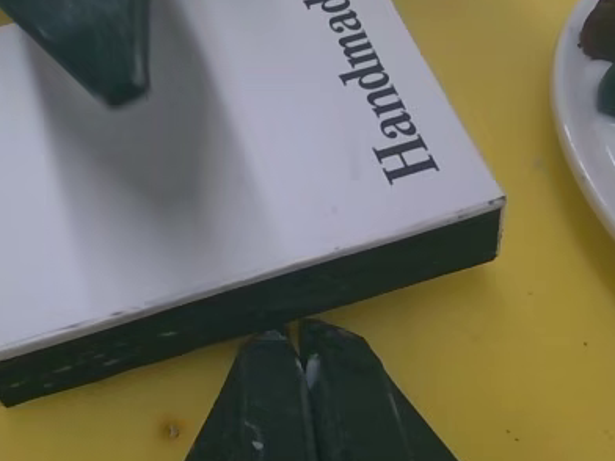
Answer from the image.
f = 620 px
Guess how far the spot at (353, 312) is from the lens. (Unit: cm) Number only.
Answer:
10.6
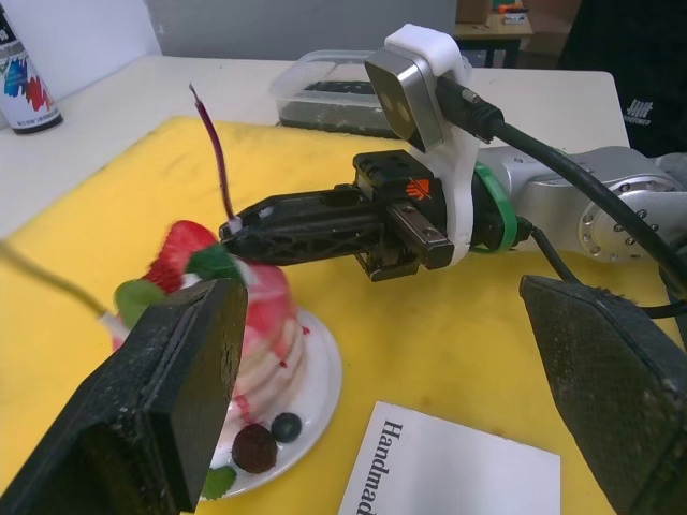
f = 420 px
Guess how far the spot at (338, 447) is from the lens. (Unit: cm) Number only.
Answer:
21.1
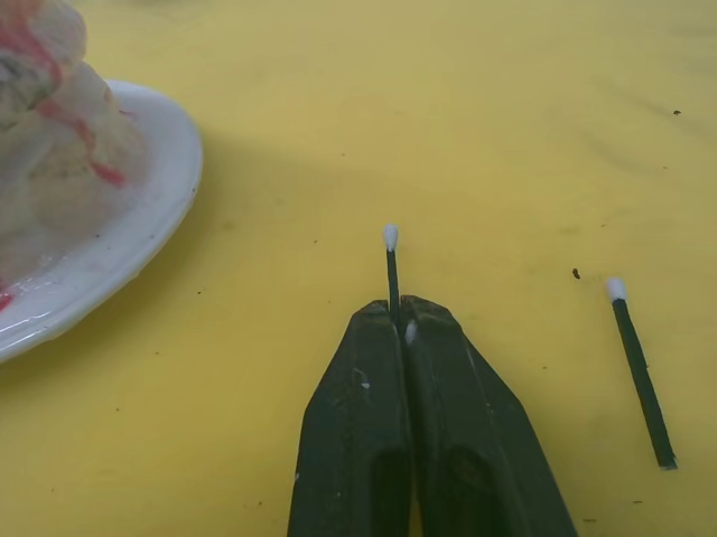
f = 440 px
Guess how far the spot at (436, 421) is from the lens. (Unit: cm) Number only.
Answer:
6.3
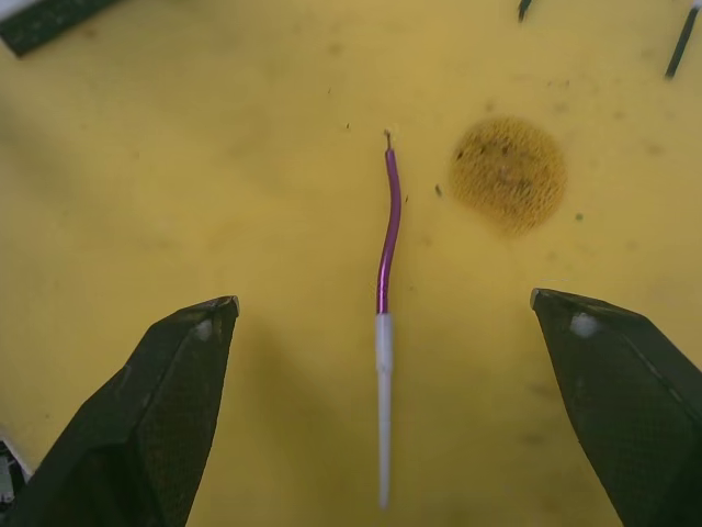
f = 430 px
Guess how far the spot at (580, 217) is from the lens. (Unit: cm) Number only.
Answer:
13.1
